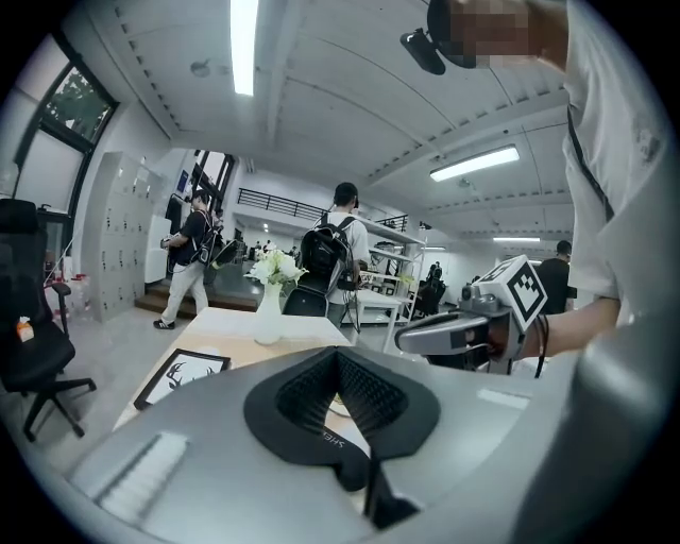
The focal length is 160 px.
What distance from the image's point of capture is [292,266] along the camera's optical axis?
17.39 inches

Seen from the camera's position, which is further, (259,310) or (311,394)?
(259,310)

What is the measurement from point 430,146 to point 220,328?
2.774 meters

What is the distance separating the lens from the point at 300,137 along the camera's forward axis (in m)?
2.087

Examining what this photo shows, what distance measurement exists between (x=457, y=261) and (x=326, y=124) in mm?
5376

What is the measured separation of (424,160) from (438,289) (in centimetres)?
286.9

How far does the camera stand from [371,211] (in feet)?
15.086

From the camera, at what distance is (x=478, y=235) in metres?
4.085

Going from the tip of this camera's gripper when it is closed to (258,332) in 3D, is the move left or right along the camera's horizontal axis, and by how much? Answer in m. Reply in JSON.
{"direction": "left", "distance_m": 0.250}

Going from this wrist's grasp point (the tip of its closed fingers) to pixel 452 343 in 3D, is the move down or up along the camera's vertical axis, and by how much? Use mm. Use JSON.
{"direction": "down", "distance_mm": 24}

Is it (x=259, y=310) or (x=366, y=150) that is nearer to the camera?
(x=259, y=310)

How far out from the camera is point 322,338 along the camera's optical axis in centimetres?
59.6

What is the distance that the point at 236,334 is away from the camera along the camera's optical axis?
0.473 metres

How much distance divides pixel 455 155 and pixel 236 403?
2932mm

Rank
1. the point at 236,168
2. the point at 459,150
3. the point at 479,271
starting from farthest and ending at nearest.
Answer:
the point at 236,168, the point at 479,271, the point at 459,150

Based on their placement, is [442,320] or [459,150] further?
[459,150]

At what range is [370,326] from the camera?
2.909 meters

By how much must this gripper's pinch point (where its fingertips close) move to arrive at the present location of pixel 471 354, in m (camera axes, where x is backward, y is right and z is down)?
(-0.049, 0.172, 0.059)

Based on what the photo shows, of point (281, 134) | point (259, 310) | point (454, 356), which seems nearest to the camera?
point (454, 356)

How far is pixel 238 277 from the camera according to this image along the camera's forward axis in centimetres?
362.1

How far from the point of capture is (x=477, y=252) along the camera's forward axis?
164.50 inches

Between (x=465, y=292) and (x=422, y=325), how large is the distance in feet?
0.255

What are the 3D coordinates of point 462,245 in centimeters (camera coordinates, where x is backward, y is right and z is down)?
(-453.4, 429.2, -78.5)

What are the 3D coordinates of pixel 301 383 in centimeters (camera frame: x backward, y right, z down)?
(-6.6, -1.6, 5.4)

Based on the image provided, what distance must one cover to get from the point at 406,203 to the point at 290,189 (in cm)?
412.6

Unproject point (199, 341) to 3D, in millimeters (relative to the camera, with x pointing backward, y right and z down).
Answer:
(-365, -403, 215)

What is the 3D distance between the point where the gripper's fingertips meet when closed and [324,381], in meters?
0.033
